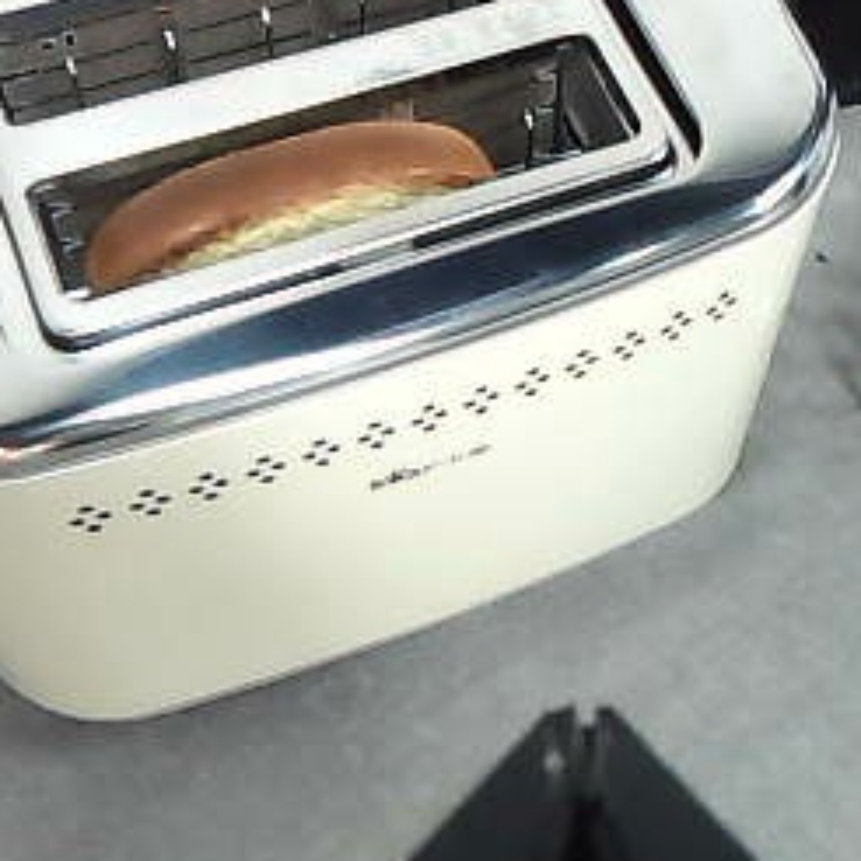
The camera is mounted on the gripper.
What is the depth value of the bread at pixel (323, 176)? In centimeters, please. approximately 35.4cm
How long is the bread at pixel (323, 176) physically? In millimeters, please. approximately 90mm
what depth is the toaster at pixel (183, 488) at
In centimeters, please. approximately 35.5cm
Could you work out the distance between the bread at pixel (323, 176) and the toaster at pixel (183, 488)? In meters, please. approximately 0.076m
